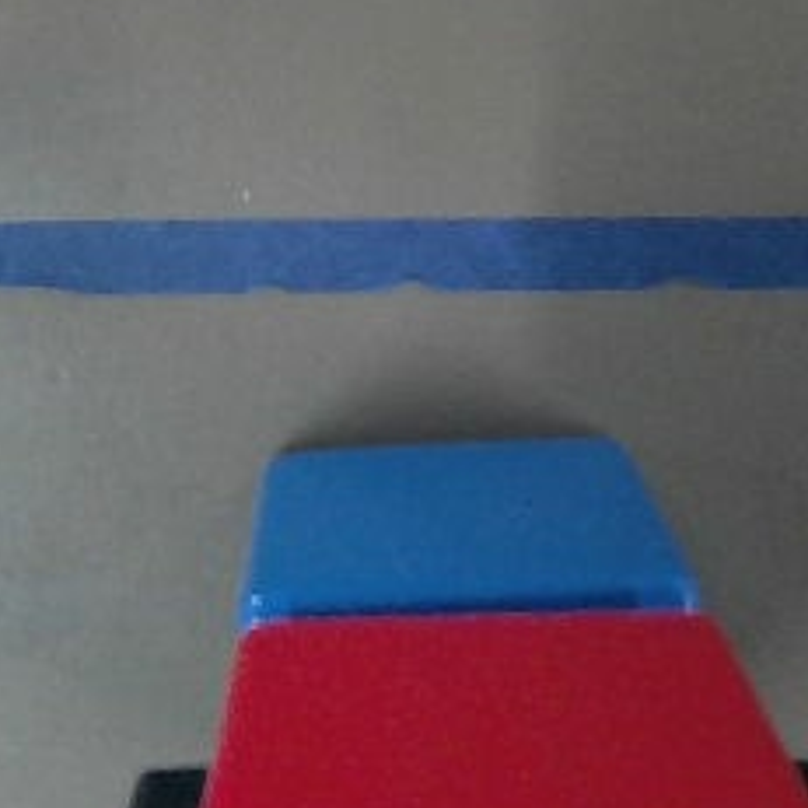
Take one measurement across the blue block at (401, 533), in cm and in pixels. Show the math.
Real size ≈ 4.7 cm
Opposite edges: (257, 539), (662, 523)
Apparent size = √((662 - 257)² + (539 - 523)²) = 405 px
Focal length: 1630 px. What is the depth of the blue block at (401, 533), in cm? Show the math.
Depth = focal length × real size / apparent size = 1630 × 4.7 / 405 = 18.9 cm
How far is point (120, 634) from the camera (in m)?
0.226
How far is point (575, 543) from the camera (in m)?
0.184
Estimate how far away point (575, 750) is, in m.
0.137
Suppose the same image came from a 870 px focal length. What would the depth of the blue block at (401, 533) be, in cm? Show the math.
Depth = focal length × real size / apparent size = 870 × 4.7 / 405 = 10.1 cm
